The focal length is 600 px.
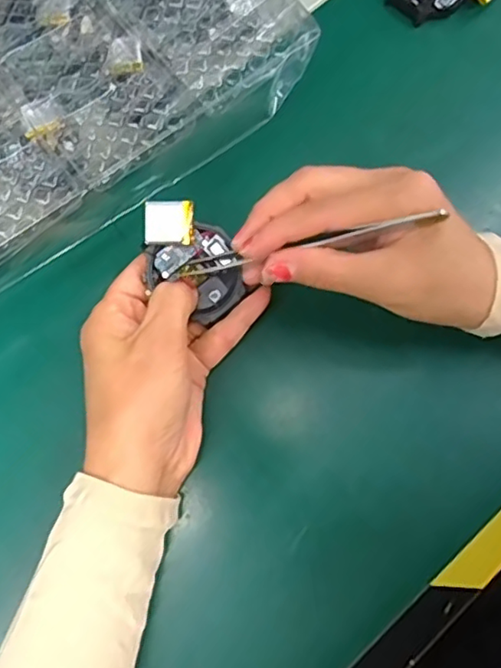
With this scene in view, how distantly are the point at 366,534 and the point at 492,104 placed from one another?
266 mm

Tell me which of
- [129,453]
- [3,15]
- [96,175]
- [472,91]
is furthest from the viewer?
[472,91]

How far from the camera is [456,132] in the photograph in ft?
1.219

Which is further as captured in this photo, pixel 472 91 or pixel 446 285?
pixel 472 91

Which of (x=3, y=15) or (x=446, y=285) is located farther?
(x=3, y=15)

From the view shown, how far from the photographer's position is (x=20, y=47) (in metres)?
0.316

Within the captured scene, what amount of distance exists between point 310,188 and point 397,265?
5.2 cm

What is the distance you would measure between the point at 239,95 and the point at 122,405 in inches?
6.50

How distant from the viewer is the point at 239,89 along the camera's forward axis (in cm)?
29.7

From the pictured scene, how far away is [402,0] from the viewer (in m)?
0.378

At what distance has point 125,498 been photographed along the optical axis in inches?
9.80

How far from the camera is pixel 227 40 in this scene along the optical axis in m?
0.307

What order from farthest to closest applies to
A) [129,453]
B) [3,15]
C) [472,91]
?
[472,91] > [3,15] > [129,453]

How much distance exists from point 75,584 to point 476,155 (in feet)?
1.037

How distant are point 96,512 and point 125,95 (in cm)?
20.7

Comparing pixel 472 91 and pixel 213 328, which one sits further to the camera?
pixel 472 91

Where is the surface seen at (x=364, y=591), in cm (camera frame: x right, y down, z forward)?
(5.4, 12.4, 30.4)

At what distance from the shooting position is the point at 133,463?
9.79 inches

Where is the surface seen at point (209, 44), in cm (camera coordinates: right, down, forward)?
(-2.2, -15.4, 30.5)

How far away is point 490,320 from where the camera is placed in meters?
0.284

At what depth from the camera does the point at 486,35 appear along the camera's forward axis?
379 mm

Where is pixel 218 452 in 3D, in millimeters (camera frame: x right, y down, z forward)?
(-17, 60, 312)

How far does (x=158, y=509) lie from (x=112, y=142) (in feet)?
0.581
